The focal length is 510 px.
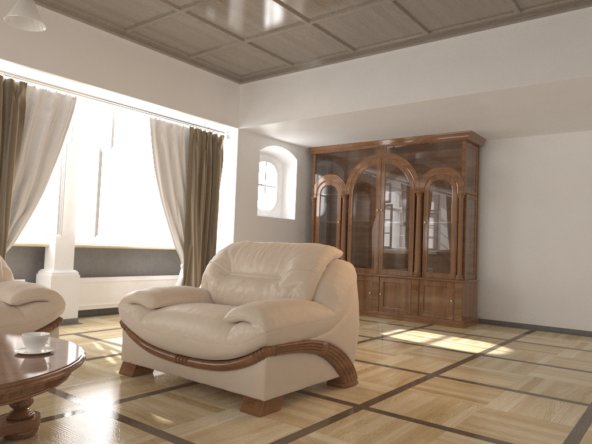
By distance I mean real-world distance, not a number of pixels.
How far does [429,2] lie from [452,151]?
2.34 meters

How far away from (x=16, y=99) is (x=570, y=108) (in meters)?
5.07

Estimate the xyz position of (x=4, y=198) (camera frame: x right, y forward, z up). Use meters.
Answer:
(-2.42, 4.26, 0.20)

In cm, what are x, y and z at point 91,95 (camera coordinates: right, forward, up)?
(-204, 512, 127)

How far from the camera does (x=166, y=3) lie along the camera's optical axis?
4.34 m

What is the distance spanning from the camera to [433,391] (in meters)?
3.20

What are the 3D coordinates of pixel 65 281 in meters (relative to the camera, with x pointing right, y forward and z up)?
(-2.29, 5.10, -0.59)

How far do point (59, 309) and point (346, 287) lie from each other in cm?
185

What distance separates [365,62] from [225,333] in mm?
3558

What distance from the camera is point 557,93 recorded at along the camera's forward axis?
450 centimetres

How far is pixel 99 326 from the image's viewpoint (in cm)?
508

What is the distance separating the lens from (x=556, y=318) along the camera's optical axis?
5.87m

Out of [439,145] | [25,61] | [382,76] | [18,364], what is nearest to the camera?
[18,364]

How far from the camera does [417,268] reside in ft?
20.7

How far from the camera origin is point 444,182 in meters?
6.20

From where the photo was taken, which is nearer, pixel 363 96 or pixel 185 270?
pixel 363 96

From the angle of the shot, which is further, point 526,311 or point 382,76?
point 526,311

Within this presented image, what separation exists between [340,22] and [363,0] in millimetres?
453

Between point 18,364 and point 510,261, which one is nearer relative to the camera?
point 18,364

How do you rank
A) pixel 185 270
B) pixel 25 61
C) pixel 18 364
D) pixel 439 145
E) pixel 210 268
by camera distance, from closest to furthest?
pixel 18 364
pixel 210 268
pixel 25 61
pixel 185 270
pixel 439 145

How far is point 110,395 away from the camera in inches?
113

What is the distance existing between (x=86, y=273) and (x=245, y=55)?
9.76ft

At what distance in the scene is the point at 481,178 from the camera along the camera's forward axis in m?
6.48
